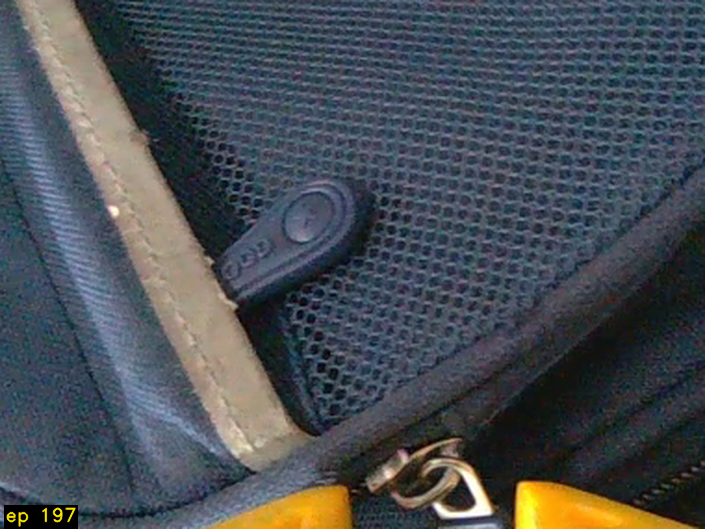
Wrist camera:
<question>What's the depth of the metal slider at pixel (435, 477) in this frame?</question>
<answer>~98 millimetres</answer>
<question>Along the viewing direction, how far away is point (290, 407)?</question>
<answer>~102 millimetres</answer>
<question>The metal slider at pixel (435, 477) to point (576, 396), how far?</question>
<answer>~24 millimetres</answer>
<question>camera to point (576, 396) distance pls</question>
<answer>~102 millimetres</answer>
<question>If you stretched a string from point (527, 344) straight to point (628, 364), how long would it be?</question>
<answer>~20 millimetres</answer>
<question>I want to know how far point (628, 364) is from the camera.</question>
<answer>~101 millimetres</answer>
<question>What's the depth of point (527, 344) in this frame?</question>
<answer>~91 millimetres</answer>
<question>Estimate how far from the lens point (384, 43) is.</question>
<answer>~115 millimetres</answer>
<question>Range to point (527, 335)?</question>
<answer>~91 millimetres</answer>
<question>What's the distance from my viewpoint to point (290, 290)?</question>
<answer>~108 millimetres</answer>
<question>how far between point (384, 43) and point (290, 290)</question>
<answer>~42 millimetres</answer>
